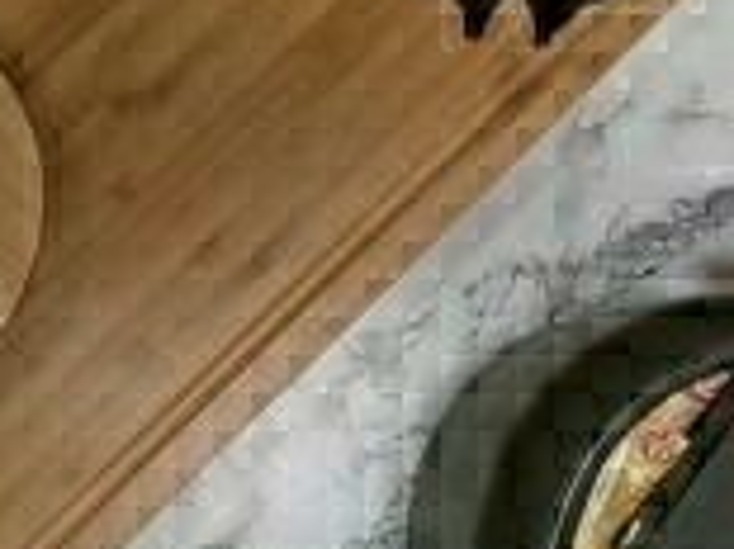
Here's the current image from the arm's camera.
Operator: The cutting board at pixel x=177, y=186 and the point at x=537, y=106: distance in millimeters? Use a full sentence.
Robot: The cutting board at pixel x=177, y=186 and the point at x=537, y=106 sit about 128 mm from each other.
